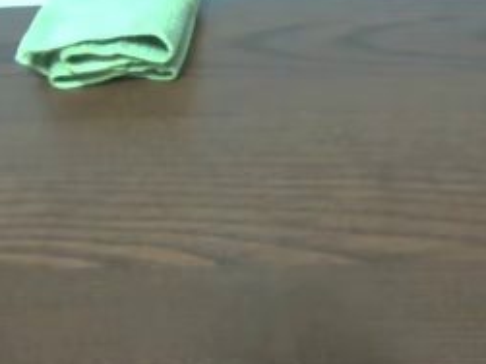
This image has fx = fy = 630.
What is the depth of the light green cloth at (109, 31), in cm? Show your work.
Real size ≈ 12.9 cm
Edges: (22, 40), (192, 24)
Size in the image = √((192 - 22)² + (40 - 24)²) = 171 px
Depth = focal length · real size / size in the image = 630 · 12.9 / 171 = 47.5 cm
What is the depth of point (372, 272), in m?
0.319
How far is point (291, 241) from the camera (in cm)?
34.0
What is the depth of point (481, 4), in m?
0.551
